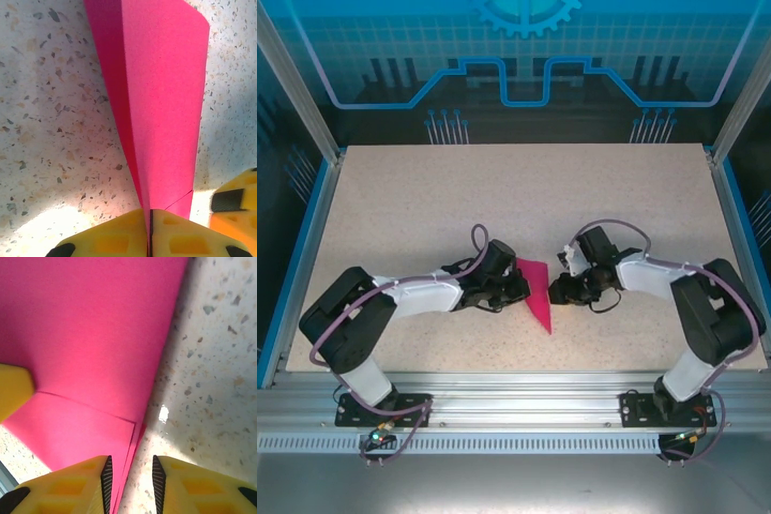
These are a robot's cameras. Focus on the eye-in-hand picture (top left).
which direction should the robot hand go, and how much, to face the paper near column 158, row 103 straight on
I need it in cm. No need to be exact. 0 cm to the right, 3 cm up
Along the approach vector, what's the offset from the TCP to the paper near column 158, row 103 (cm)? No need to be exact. ~5 cm
